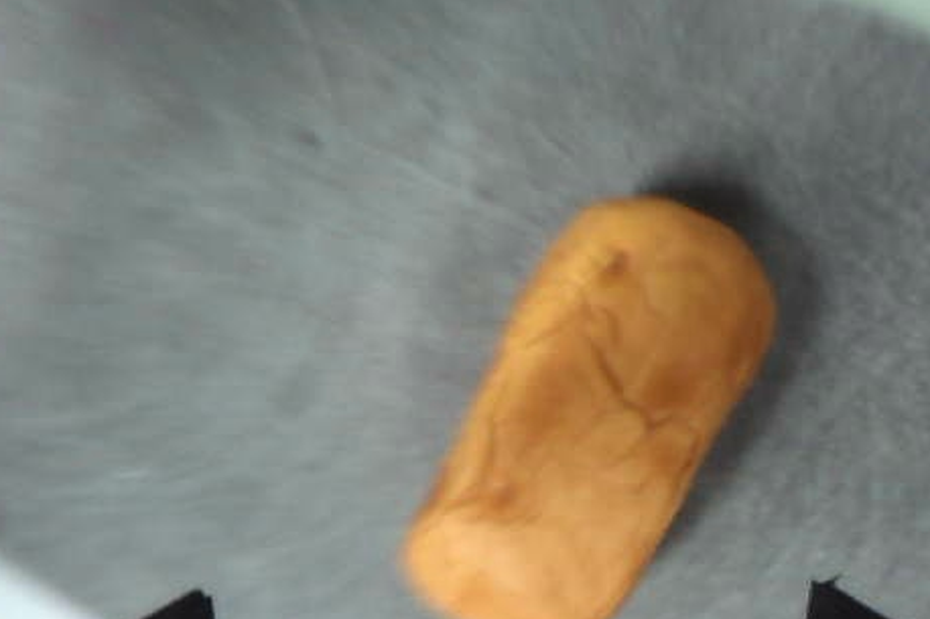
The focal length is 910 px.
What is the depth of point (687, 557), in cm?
20.8
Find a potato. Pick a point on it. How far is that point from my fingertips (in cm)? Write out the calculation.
Where the fingertips would meet: pixel (516, 618), depth ≈ 12.3 cm
Potato: pixel (593, 423), depth ≈ 16.1 cm
Ahead = object depth − fingertip depth = 16.1 − 12.3 = 3.8 cm
Right of the fingertips ≈ 1.4 cm
Down from the fingertips ≈ -2.5 cm
Distance = √(ahead² + right² + down²) = √(3.8² + 1.4² + (-2.5)²) = 4.8 cm
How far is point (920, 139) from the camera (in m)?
0.189
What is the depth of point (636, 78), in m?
0.204
